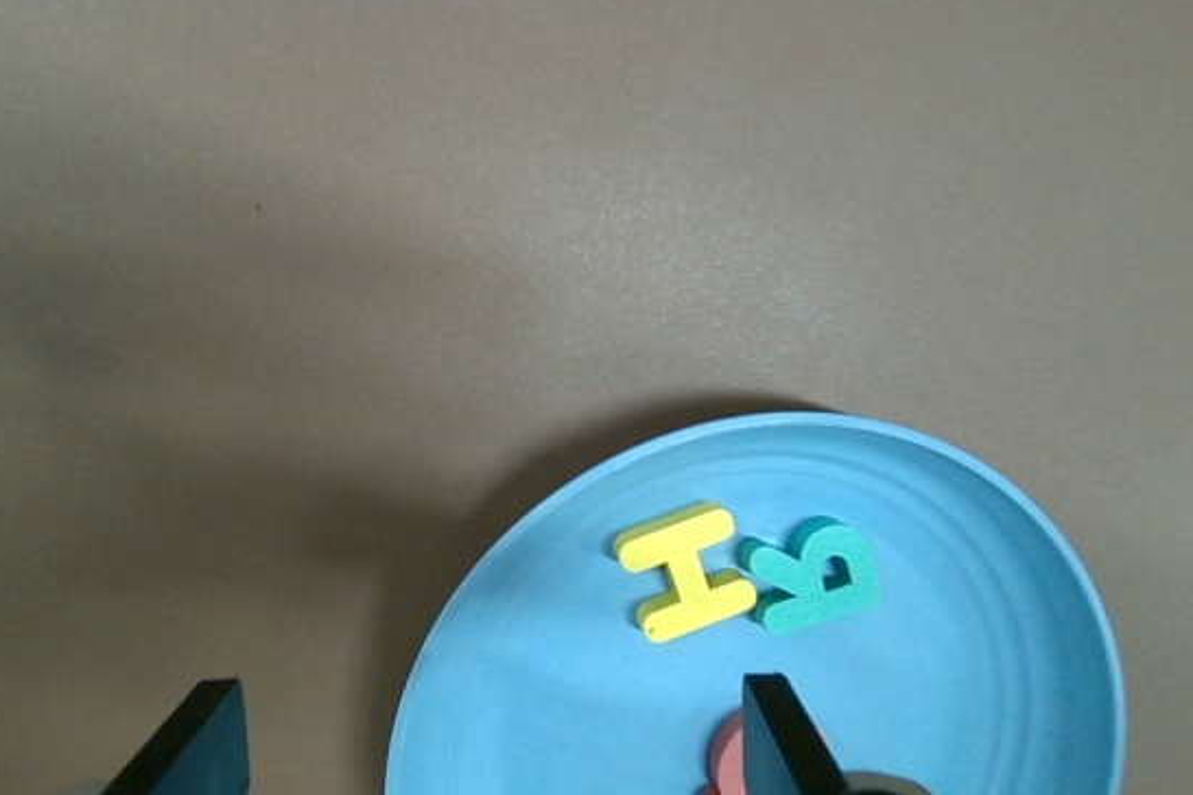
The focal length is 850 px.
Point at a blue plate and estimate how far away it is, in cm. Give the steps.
Location: (553, 730)
Endpoints: (398, 719), (1094, 590)
Apparent size = √((1094 - 398)² + (719 - 590)²) = 708 px
Actual size ≈ 18.0 cm
Distance from the camera = focal length × actual size / apparent size = 850 × 18.0 / 708 = 21.6 cm
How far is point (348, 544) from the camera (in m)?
0.217
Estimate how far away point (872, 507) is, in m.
0.226
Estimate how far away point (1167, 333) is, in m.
0.237
